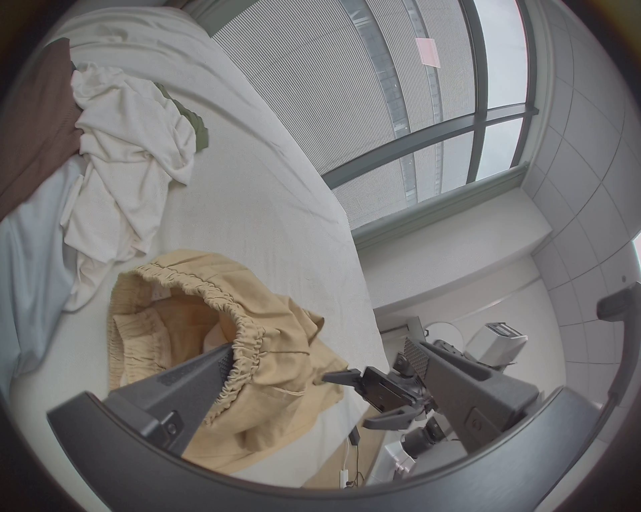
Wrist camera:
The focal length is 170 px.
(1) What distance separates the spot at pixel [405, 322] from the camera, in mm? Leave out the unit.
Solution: 2272
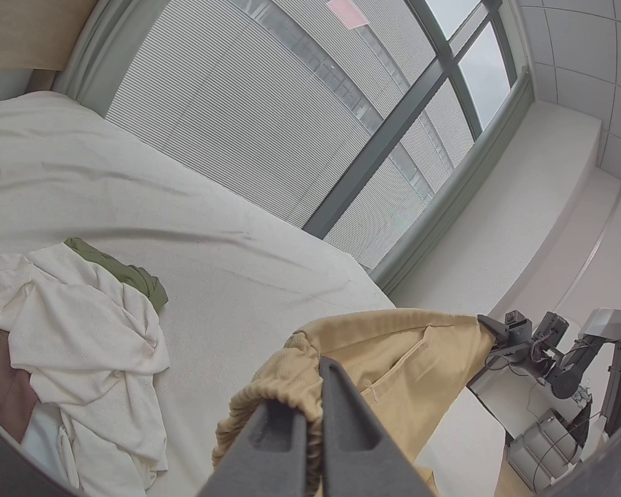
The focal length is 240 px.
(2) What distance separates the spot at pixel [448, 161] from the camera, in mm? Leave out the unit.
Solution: 1732
